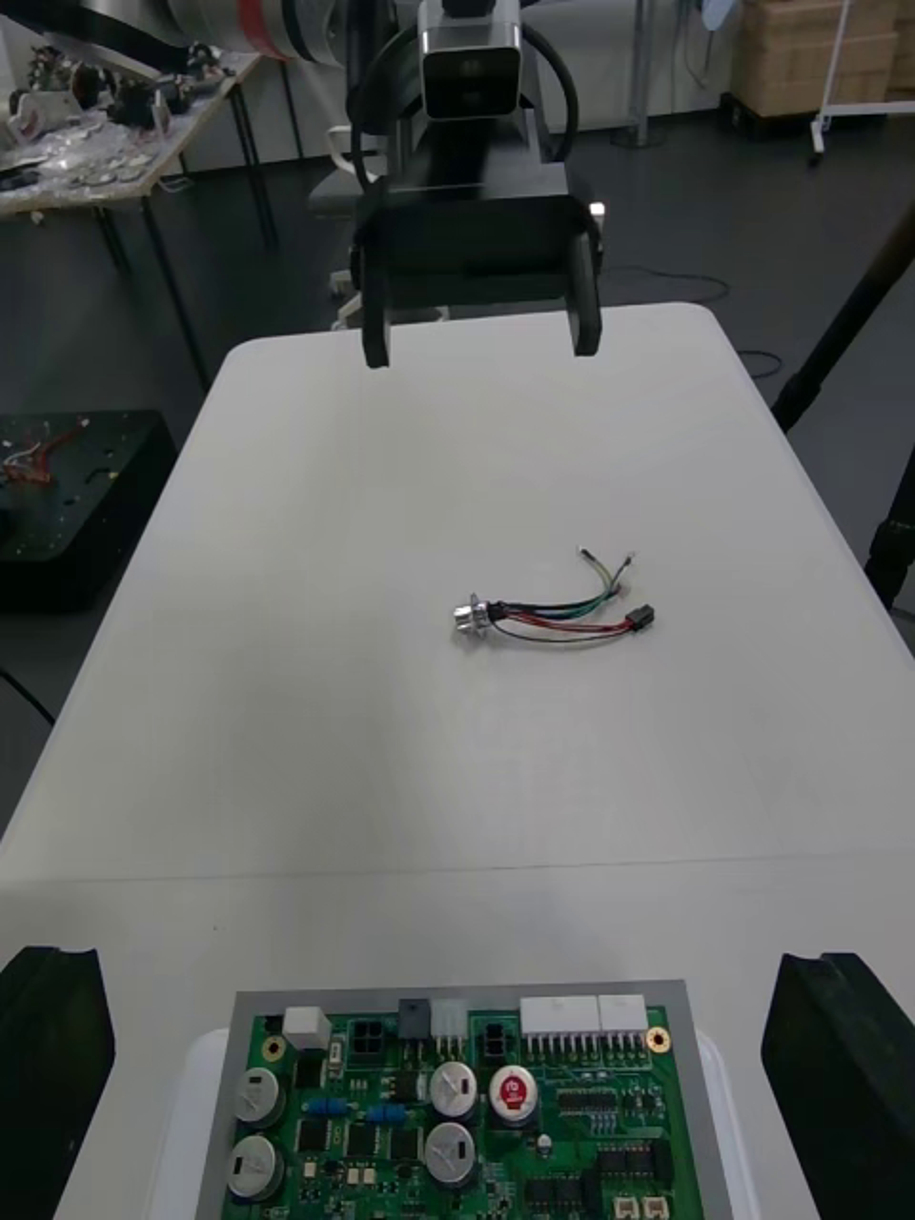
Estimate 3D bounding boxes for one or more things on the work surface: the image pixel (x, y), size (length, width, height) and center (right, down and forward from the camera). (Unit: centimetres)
wire harness connector: [559, 624]; [16.9, 6.9, 2.5]; [8.3, -0.6, 66.8] cm

